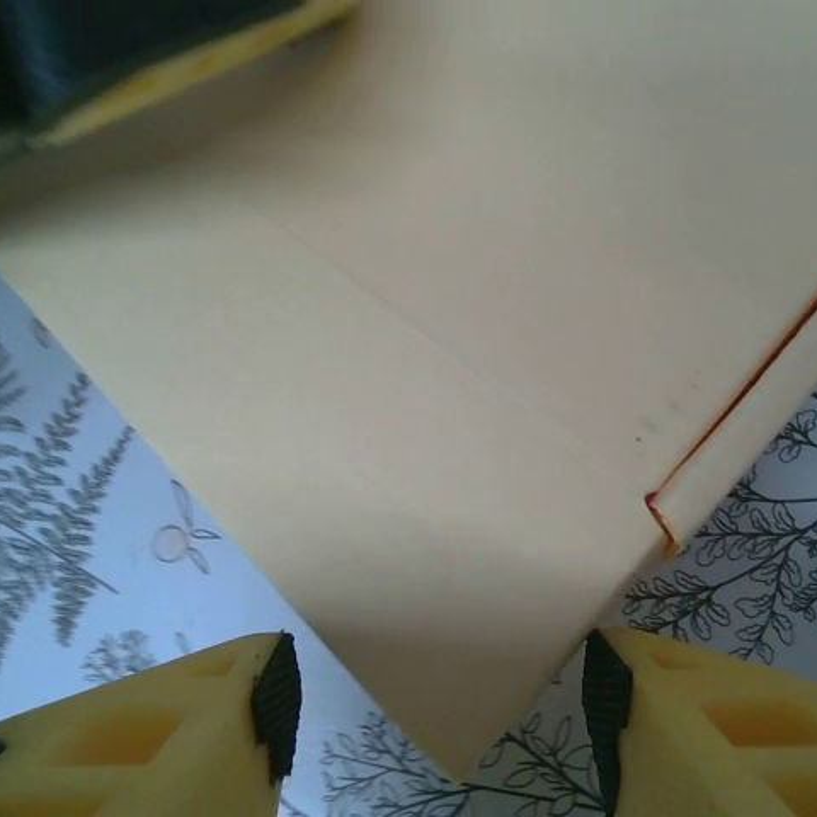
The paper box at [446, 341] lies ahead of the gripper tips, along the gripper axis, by 1.7 centimetres.
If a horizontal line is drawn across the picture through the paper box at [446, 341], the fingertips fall below it.
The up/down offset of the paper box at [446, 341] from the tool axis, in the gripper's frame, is 4.2 centimetres up.
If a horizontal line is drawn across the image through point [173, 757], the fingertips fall above it.
